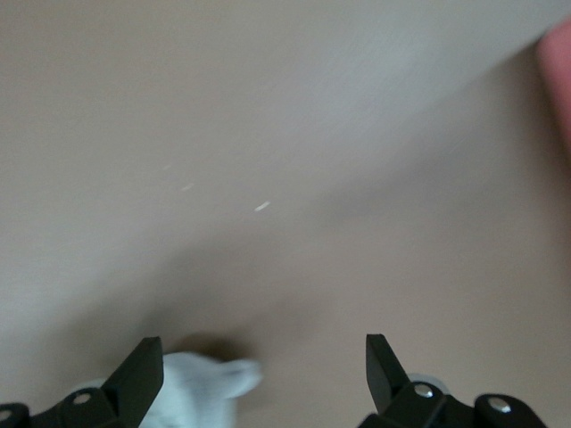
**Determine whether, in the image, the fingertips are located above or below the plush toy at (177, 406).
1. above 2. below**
1

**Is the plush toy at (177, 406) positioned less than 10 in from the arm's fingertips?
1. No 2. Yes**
2

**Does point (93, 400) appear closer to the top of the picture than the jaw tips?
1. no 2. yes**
1

